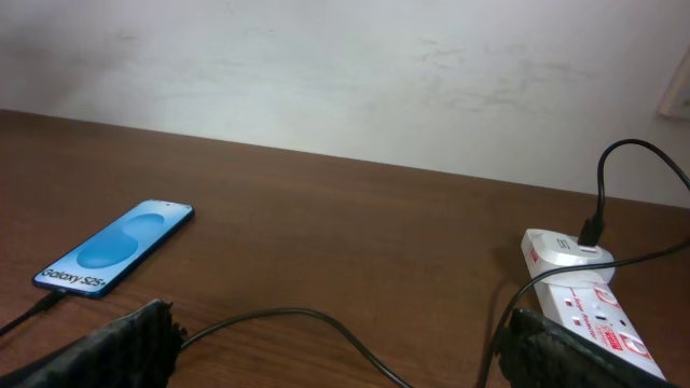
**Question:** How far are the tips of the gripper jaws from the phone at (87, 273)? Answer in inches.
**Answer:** approx. 13.4in

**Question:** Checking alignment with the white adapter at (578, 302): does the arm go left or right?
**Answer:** right

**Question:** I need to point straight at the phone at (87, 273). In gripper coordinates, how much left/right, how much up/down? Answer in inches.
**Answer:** 9.6in left / 5.3in down

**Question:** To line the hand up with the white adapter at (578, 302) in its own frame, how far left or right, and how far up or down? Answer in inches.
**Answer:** 8.4in right / 5.9in down

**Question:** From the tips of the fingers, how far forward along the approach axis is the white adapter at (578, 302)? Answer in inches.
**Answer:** approx. 6.9in

